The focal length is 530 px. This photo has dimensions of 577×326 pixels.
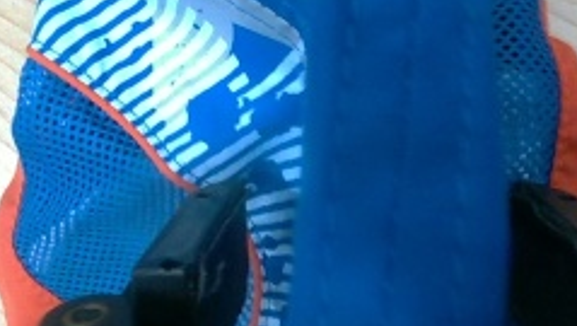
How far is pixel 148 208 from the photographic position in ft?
0.37

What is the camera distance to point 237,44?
0.10 metres

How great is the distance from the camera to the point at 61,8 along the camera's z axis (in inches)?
4.46

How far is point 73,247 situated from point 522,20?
0.346 ft

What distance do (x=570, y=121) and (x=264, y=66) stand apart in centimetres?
6.6

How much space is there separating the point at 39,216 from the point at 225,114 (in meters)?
0.05

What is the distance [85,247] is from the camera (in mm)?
121

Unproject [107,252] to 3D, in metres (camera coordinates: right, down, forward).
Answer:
(-0.041, 0.020, 0.121)

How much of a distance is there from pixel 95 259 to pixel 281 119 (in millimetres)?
56

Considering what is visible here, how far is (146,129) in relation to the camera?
0.360ft

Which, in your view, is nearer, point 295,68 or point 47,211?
point 295,68

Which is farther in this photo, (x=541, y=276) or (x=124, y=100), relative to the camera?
(x=124, y=100)

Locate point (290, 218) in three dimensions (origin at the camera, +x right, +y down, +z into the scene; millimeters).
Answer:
(1, 10, 97)

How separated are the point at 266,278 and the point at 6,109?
4.60 inches

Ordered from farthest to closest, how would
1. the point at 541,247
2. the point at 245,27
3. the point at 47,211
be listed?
the point at 47,211 → the point at 245,27 → the point at 541,247

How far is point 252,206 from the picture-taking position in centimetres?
10.3

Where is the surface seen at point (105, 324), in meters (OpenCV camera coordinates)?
(-0.023, 0.020, 0.066)

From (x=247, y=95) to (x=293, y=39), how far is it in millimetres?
15

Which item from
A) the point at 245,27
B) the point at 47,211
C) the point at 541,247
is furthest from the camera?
the point at 47,211

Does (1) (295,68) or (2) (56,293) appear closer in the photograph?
(1) (295,68)

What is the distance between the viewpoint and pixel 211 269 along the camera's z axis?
75mm

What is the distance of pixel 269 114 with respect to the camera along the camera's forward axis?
103mm

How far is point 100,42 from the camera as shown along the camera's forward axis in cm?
11.3
